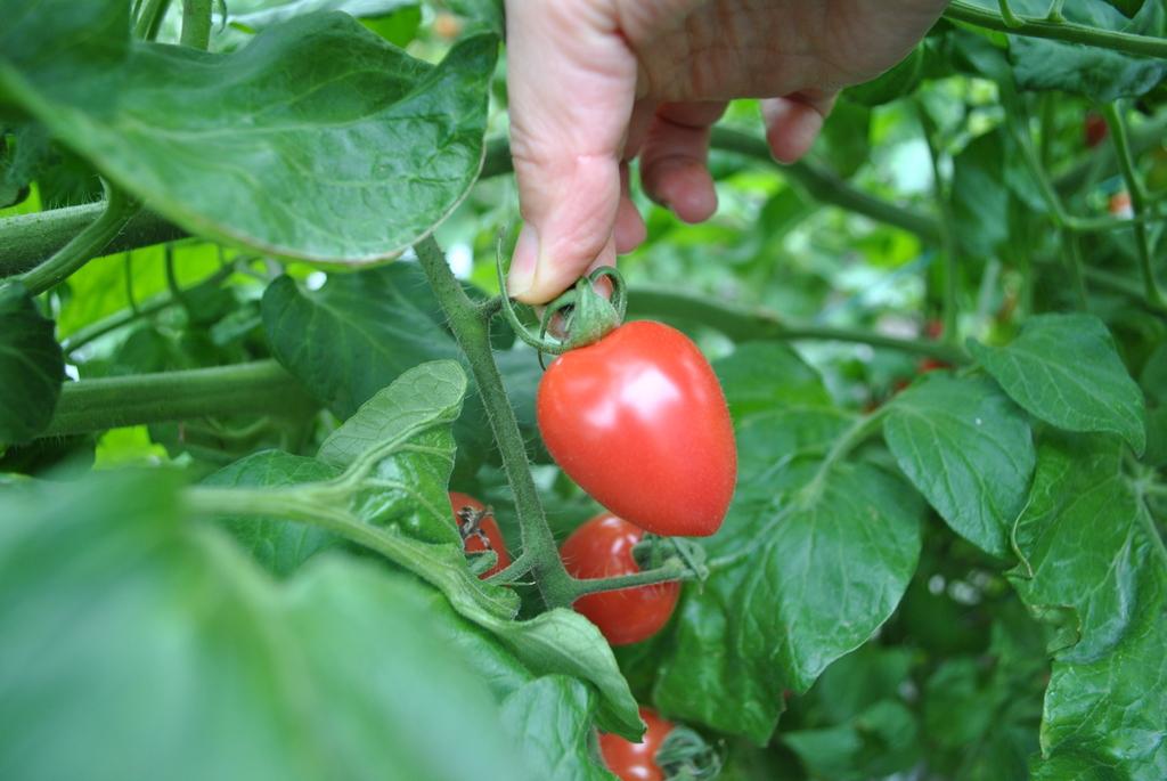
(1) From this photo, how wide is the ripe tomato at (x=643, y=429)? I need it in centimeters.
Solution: Close to 3.2 centimeters.
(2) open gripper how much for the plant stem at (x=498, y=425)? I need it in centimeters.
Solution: That'd be about 0.5 centimeters.
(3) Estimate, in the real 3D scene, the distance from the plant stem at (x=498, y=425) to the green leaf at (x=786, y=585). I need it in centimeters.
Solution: Roughly 8.3 centimeters.
